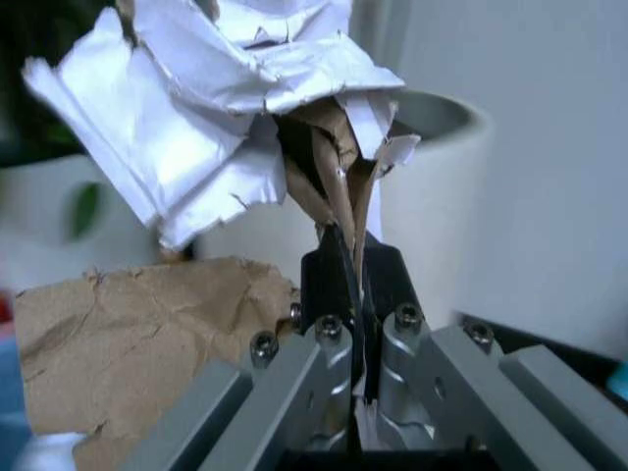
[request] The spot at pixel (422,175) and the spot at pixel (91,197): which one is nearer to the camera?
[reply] the spot at pixel (422,175)
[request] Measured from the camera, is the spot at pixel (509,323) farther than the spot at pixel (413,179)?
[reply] yes
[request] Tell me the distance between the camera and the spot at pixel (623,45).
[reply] 55.0 cm
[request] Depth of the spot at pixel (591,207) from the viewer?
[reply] 63.6 cm
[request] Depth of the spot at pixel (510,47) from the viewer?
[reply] 62.3 cm
